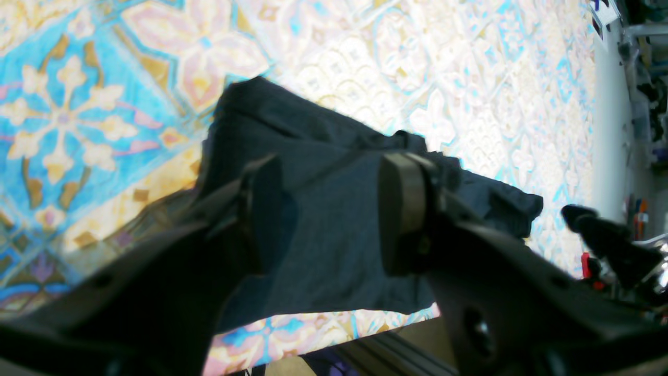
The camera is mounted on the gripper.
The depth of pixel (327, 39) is 24.5 cm.
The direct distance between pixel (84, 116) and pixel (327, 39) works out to 18.2 cm.
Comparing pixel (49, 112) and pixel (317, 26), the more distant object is pixel (317, 26).
